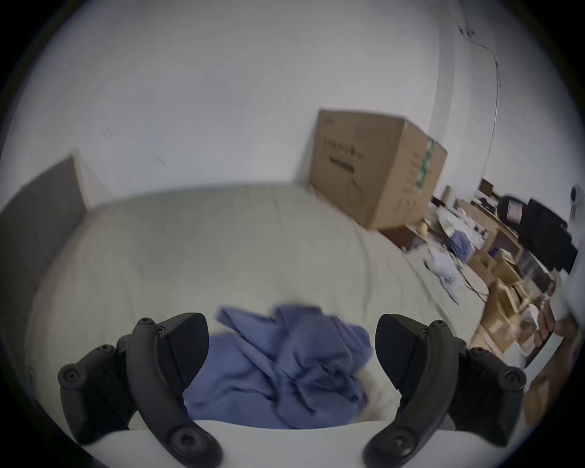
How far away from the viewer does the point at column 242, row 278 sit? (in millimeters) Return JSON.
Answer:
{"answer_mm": 426}
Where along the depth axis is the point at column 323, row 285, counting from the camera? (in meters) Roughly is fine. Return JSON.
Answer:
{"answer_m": 0.45}
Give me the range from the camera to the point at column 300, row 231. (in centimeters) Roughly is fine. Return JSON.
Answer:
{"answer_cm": 66}
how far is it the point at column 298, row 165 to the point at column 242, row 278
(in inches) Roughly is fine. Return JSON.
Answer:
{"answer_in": 35}
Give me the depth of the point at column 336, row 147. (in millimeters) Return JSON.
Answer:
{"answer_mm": 830}
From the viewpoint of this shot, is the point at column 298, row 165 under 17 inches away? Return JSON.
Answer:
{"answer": false}
